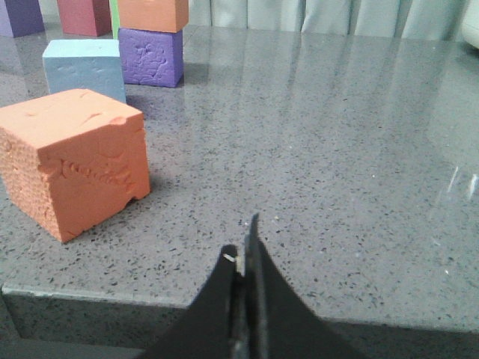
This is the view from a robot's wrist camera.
vertical error from the tool axis to the large orange cube located at (75,160), wrist view: 9 millimetres up.
the large orange cube located at (75,160) left-right relation to gripper: Left.
remaining gripper advance to the large orange cube located at (75,160): 83 millimetres.
